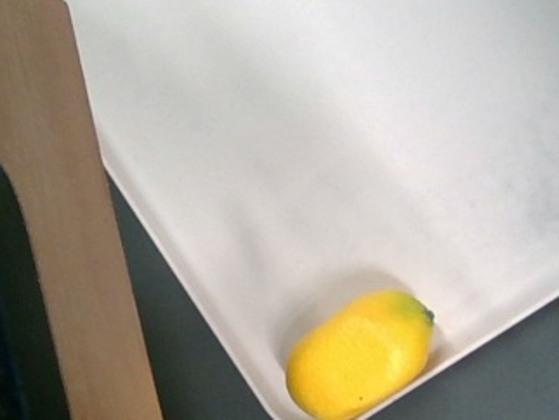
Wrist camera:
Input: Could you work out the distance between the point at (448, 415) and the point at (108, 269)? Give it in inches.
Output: It comes to 8in.
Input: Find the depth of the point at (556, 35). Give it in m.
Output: 0.33m.
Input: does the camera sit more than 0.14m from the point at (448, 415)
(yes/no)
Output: Yes
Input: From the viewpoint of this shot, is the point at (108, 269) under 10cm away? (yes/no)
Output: No
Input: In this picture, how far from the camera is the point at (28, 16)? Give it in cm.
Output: I'd say 22cm.
